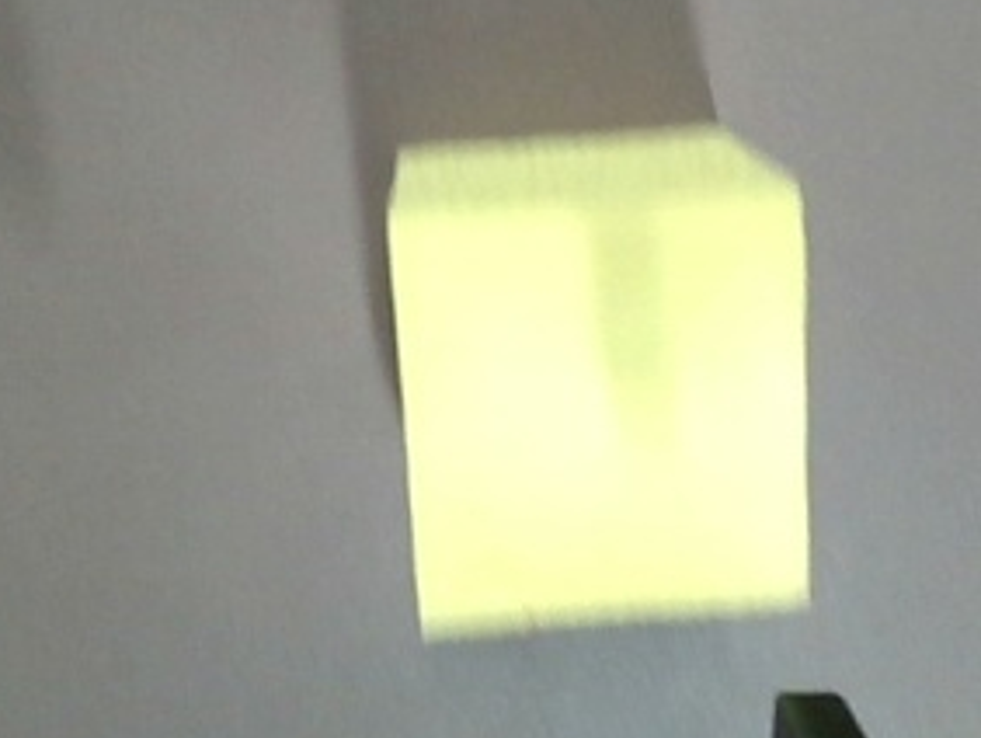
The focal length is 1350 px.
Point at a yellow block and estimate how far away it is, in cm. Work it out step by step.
Position in the image: (596, 290)
Opposite edges: (404, 394), (803, 362)
Size in the image = √((803 - 404)² + (394 - 362)²) = 400 px
Actual size ≈ 5.8 cm
Distance = focal length × actual size / size in the image = 1350 × 5.8 / 400 = 19.6 cm
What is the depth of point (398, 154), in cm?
24.8
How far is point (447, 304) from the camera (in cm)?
19.4
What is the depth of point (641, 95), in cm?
24.7
